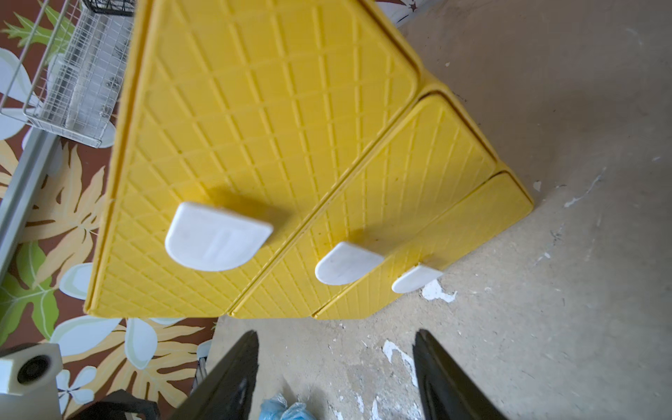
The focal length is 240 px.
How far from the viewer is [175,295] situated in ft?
0.44

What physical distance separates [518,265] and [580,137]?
0.305ft

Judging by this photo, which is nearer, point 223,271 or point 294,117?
point 294,117

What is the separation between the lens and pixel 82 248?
50.2 centimetres

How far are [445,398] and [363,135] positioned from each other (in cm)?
8.4

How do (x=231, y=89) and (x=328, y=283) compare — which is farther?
(x=328, y=283)

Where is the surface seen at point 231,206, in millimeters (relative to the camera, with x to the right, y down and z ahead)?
(-42, -1, 97)

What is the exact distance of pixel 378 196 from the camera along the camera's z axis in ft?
0.38

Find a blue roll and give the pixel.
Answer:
[283, 410]

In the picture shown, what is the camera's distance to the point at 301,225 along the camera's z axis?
117 mm

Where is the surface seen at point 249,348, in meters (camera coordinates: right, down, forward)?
(-0.031, 0.047, 0.085)

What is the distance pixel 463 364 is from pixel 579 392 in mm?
63

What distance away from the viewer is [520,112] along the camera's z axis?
0.20m

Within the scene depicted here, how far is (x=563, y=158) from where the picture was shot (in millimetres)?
167

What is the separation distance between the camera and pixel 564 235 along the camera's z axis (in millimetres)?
157

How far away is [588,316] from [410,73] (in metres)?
0.17

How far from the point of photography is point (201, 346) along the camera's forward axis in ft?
2.16

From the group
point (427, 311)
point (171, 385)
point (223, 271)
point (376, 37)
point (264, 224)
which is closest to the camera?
point (376, 37)
